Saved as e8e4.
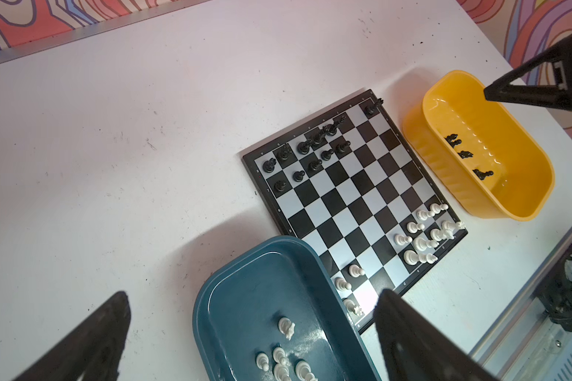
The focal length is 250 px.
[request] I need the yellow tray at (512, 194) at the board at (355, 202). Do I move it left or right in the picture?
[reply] left
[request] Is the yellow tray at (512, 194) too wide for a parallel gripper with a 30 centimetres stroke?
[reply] no
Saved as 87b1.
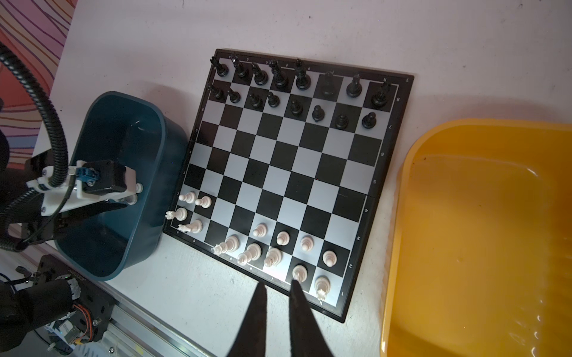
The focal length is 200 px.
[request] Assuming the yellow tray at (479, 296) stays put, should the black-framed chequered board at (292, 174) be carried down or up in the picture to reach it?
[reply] down
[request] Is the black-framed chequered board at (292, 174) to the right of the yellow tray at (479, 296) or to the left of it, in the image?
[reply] left
